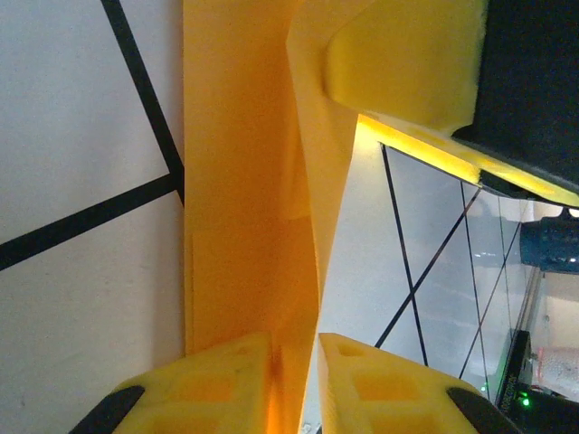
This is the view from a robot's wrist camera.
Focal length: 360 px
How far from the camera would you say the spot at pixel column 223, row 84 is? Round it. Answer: approx. 4 inches
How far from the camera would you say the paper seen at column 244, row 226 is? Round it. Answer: approx. 4 inches
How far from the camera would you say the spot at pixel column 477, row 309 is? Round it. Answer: approx. 11 inches
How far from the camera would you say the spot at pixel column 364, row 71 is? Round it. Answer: approx. 3 inches
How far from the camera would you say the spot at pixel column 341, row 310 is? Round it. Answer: approx. 5 inches
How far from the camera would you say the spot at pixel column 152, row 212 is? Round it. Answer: approx. 3 inches
